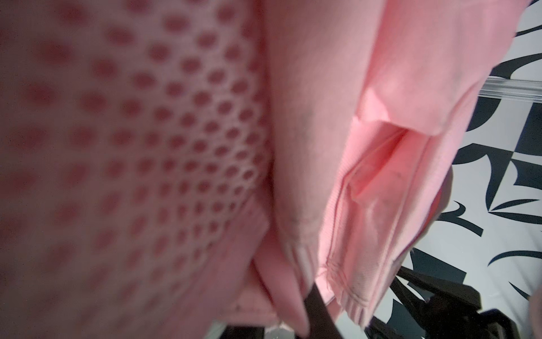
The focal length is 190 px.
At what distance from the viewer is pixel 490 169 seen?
514 millimetres

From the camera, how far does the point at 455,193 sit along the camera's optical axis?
21.33 inches

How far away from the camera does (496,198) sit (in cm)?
50.0

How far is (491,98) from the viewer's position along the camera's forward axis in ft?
1.753

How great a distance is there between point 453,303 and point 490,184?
1.823 ft

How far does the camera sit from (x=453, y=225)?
53.4 cm

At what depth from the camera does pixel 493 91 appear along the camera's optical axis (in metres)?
0.525

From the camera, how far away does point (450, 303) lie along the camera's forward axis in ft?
0.539

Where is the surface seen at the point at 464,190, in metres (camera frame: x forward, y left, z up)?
(0.534, -0.535, -0.070)

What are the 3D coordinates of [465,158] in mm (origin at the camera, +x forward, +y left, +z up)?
(543, -549, 16)

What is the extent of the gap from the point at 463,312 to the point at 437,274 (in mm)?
512

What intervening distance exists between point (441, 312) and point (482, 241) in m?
0.524

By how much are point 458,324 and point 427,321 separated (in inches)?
0.92

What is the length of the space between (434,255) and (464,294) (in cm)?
50.8

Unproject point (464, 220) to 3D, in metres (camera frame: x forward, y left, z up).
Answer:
(0.525, -0.527, -0.147)

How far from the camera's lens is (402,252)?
14.3 cm

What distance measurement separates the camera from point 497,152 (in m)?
0.513

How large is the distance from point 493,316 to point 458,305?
0.023 m
